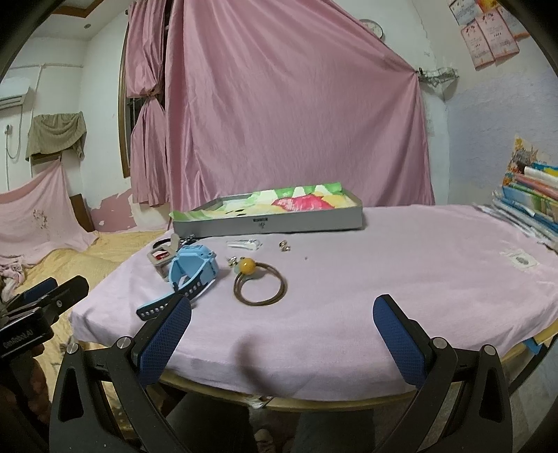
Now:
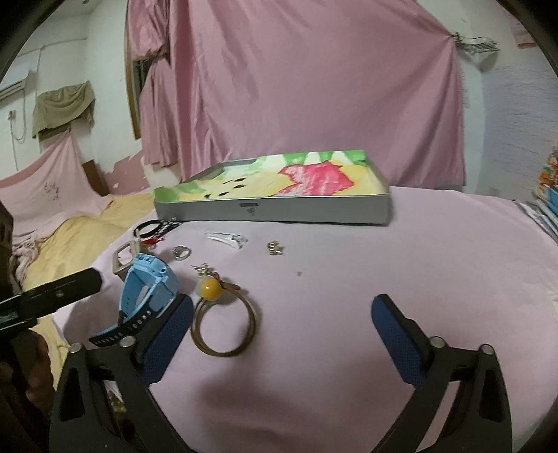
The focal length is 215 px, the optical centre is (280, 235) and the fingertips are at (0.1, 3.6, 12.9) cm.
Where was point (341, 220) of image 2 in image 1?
[329, 228]
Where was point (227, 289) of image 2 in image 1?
[260, 266]
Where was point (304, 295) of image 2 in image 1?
[313, 268]
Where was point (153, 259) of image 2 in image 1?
[201, 246]
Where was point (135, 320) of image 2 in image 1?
[188, 289]
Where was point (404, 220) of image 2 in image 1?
[376, 225]
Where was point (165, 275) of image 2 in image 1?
[211, 257]
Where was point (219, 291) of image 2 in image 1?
[254, 267]
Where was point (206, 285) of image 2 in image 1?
[245, 262]
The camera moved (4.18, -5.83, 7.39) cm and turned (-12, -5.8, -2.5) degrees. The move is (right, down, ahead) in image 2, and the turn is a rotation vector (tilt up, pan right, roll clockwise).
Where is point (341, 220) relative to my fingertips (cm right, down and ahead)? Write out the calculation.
Match in image 1: (329, 228)
Lens distortion: small
With the camera's turn undone = (329, 228) rotated by (12, 5.8, 2.5) degrees = (356, 184)
Shift in y = 184 − 220 = -36 px
Pixels from centre = 184 − 235 = -51 px
Depth = (focal length × move down − pixels from centre × move ahead) / shift = (215 × (-5.83) − (-51) × 7.39) / (-36) = (-1253.45 − (-376.89)) / (-36) = -876.56 / (-36) = 24.3 cm
Right of the camera ≈ 7.1 cm
Down from the camera ≈ -1.7 cm
Offset = (right, down, depth) − fingertips = (7.1, -1.7, 24.3) − (0.1, 3.6, 12.9) = (7.0, -5.3, 11.4) cm
Is that point where the fingertips would close? no
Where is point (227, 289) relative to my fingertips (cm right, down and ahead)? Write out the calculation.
Match in image 1: (260, 266)
Lens distortion: small
With the camera's turn undone = (260, 266) rotated by (12, 5.8, 2.5) degrees = (282, 220)
Shift in y = 220 − 289 = -69 px
Pixels from centre = 220 − 235 = -15 px
Depth = (focal length × move down − pixels from centre × move ahead) / shift = (215 × (-5.83) − (-15) × 7.39) / (-69) = (-1253.45 − (-110.85)) / (-69) = -1142.6 / (-69) = 16.6 cm
Right of the camera ≈ -4.2 cm
Down from the camera ≈ 4.4 cm
Offset = (right, down, depth) − fingertips = (-4.2, 4.4, 16.6) − (0.1, 3.6, 12.9) = (-4.3, 0.8, 3.7) cm
Is that point where the fingertips would close? no
